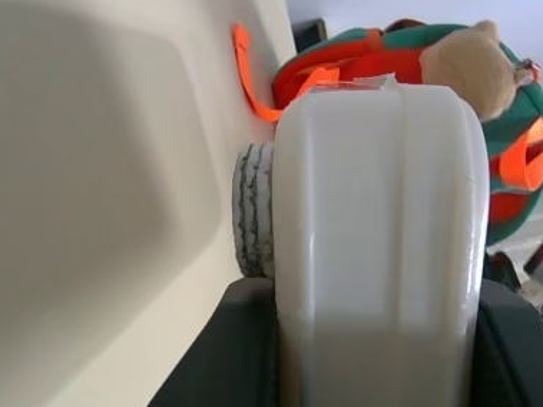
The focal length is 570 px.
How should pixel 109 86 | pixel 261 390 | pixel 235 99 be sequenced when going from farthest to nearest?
pixel 235 99
pixel 109 86
pixel 261 390

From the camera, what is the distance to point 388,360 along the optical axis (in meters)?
0.067

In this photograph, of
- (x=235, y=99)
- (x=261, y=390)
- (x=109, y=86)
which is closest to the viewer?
(x=261, y=390)

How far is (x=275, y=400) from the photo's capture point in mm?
67

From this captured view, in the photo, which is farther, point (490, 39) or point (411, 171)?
point (490, 39)

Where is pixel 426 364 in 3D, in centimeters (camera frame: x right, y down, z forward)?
(1.9, 2.0, 6.6)

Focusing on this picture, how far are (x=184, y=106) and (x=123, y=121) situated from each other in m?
0.063

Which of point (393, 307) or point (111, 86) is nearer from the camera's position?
point (393, 307)

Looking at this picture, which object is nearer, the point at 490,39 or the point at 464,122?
the point at 464,122

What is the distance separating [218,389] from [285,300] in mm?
14

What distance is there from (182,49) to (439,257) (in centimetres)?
25.6

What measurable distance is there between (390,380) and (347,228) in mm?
19

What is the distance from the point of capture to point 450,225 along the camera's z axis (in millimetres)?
65

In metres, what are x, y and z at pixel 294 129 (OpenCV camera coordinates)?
(0.003, -0.009, 0.071)

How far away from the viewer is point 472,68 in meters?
0.438

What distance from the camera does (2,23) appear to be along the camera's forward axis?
17.1cm

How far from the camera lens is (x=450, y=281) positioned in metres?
0.065

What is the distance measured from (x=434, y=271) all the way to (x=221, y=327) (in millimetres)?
27

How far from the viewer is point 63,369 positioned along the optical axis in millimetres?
157

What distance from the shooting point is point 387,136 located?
0.068m

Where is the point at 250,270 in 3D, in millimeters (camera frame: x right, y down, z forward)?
(-3, 10, 82)

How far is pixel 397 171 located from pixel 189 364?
3.3 centimetres

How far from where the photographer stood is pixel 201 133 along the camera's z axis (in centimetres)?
29.9
